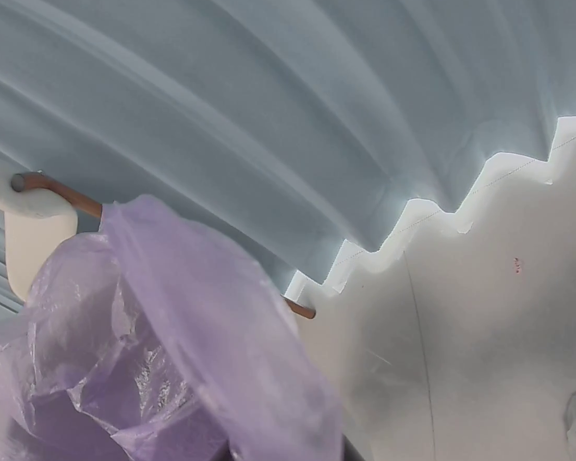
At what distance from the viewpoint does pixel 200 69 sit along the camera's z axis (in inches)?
16.29

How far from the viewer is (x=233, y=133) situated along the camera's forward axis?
0.48 m

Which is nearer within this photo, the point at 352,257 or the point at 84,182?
the point at 84,182

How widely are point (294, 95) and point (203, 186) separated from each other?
281 millimetres

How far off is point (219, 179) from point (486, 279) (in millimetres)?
602

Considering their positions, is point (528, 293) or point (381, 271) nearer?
point (528, 293)

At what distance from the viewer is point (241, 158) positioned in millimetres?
623

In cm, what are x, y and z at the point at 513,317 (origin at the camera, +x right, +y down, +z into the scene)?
(38.6, 13.2, 36.0)

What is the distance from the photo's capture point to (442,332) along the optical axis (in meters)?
0.45

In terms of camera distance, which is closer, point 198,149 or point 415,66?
point 415,66

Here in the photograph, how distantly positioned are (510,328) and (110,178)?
34.62 inches

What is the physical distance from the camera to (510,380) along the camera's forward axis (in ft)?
0.99

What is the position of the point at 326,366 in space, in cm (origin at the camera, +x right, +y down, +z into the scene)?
(9.8, 33.4, 61.2)

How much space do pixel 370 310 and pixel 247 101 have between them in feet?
1.72

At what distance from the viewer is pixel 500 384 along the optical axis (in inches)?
12.24

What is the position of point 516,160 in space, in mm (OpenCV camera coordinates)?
(533, -185, 521)

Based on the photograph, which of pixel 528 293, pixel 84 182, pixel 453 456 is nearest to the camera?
pixel 453 456

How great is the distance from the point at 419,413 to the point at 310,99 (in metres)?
0.61

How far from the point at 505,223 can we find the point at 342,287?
0.44 meters

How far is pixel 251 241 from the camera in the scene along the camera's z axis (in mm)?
779

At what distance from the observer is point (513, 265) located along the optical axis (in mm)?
410

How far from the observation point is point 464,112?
0.48 m

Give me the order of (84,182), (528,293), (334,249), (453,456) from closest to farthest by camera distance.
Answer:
(453,456) < (528,293) < (84,182) < (334,249)
